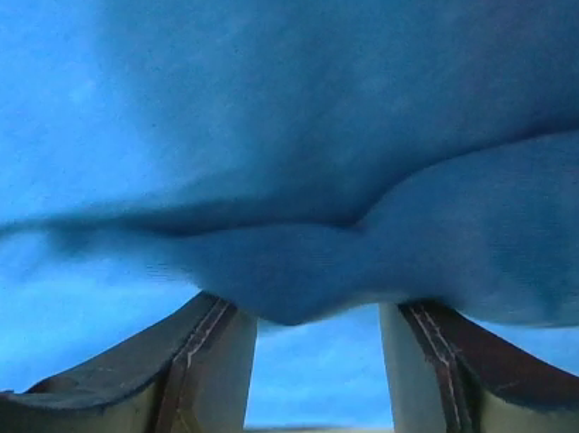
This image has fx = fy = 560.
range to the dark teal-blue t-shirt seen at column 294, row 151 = 11.2 cm
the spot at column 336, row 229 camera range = 12.3 cm
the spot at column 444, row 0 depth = 8.6 cm
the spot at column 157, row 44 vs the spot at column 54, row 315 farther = the spot at column 54, row 315
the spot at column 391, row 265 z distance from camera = 11.5 cm
